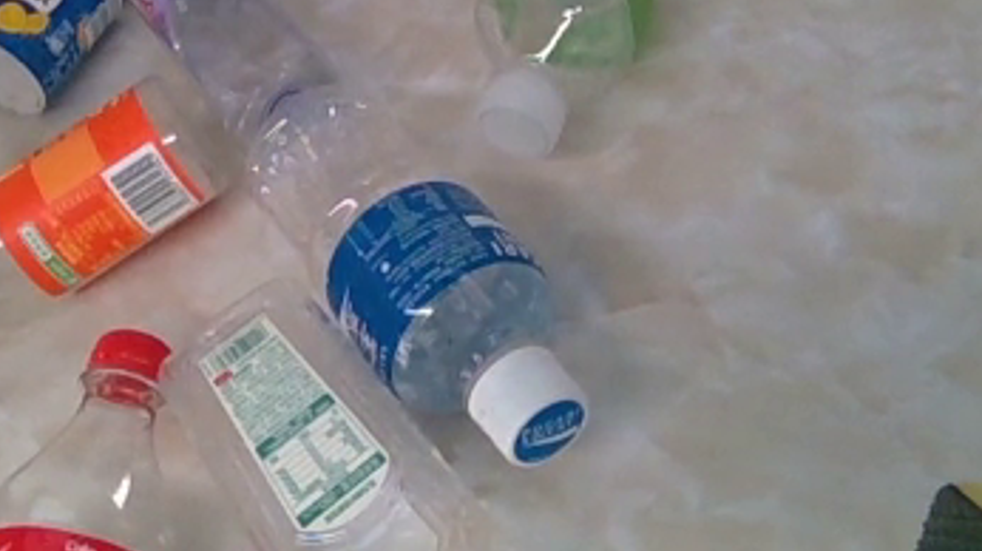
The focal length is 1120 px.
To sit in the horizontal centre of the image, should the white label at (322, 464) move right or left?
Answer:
right
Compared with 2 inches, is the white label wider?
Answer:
Nope.
